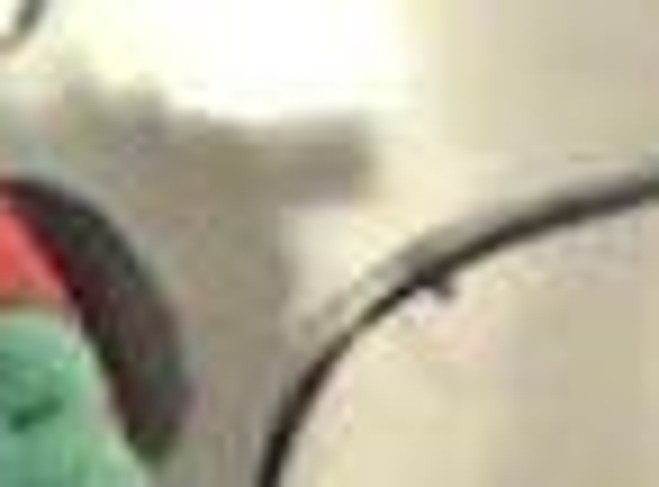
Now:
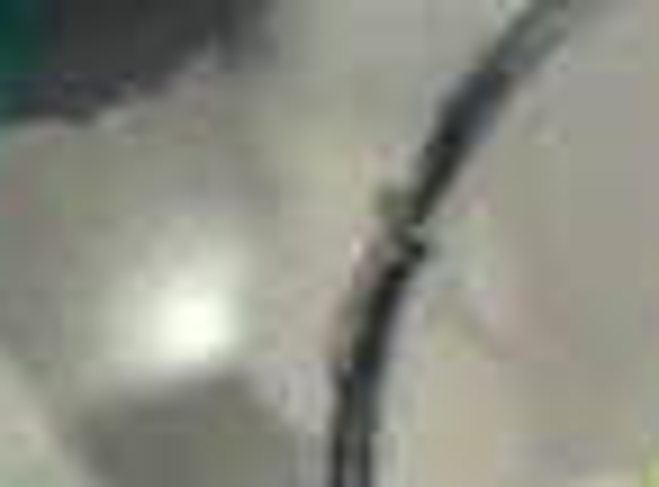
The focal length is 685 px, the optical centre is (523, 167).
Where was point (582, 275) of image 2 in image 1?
out of view
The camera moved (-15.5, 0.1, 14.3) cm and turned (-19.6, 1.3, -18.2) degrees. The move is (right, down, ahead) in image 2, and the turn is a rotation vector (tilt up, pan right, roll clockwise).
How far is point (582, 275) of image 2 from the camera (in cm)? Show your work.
Same point in image 1: out of view, so can't triangulate
Depth ≈ 19.9 cm
